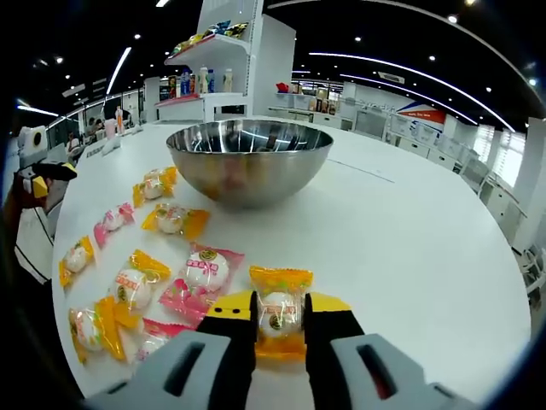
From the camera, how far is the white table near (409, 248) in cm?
18 centimetres
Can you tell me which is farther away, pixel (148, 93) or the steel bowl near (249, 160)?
pixel (148, 93)
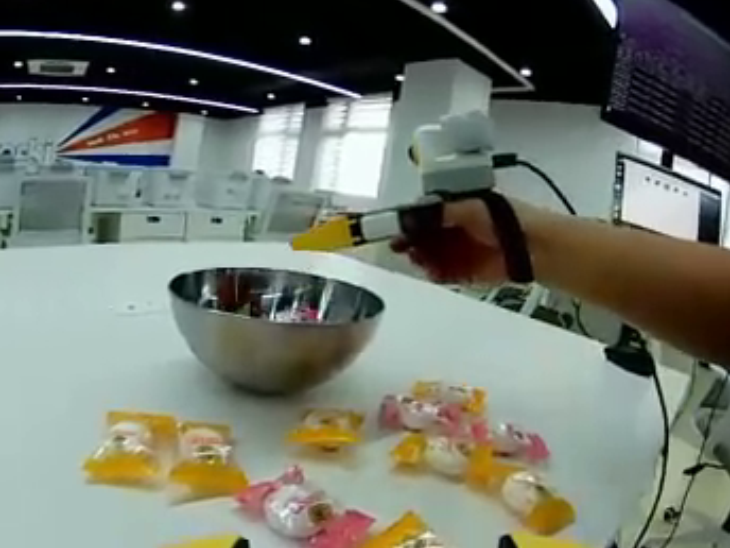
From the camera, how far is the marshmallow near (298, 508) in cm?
22 centimetres
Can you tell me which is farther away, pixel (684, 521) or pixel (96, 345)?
pixel (684, 521)
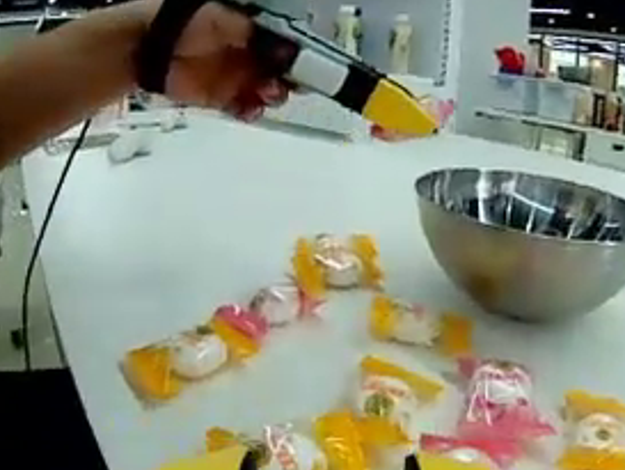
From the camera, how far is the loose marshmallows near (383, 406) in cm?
23 centimetres
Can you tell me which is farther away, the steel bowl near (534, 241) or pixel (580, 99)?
pixel (580, 99)
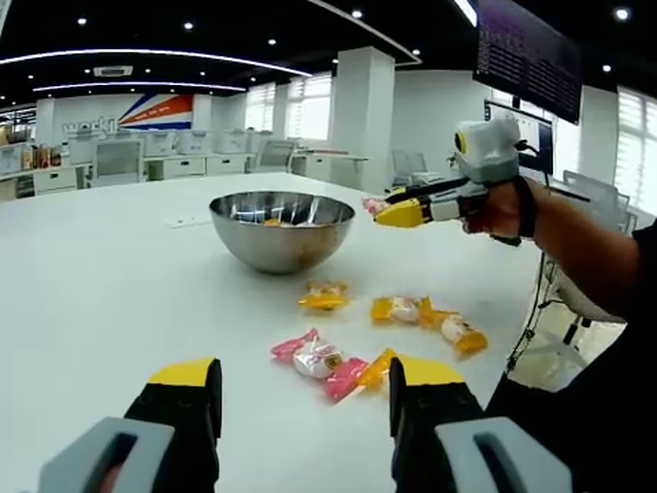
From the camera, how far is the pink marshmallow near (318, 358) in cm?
22 centimetres
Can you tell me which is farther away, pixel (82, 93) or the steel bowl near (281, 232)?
pixel (82, 93)
